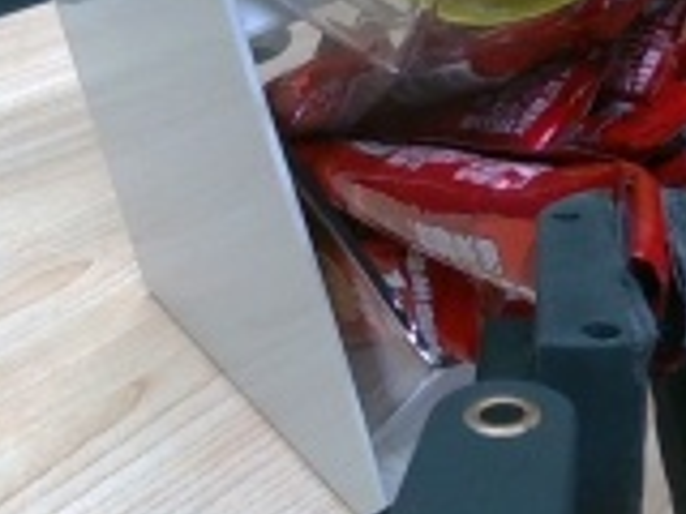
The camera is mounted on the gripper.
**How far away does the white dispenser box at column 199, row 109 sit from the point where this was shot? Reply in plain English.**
I'd estimate 0.195 m.

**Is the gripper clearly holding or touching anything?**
It isn't clearly holding anything, but its dark fingers are right by the red packets and may be touching one.

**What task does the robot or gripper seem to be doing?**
It seems to be reaching into a container, perhaps to pick out a packet, though a single photo can't confirm that.

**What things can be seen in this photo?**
There are shiny red packets, some clear plastic, a pale box-like container, a light wooden surface and dark gripper parts.

